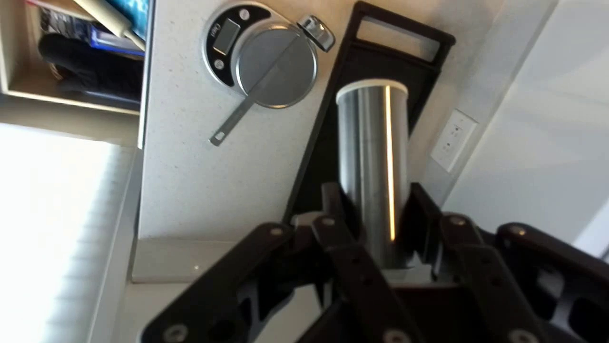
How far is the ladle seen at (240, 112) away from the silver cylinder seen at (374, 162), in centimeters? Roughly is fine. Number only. 50
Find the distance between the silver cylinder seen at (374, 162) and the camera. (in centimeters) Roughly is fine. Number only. 15
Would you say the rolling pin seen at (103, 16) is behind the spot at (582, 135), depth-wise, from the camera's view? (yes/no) yes
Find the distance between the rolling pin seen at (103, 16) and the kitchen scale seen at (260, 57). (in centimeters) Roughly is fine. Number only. 72
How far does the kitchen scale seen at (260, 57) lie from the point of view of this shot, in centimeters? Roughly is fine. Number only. 58
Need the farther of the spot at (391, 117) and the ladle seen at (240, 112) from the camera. ladle seen at (240, 112)
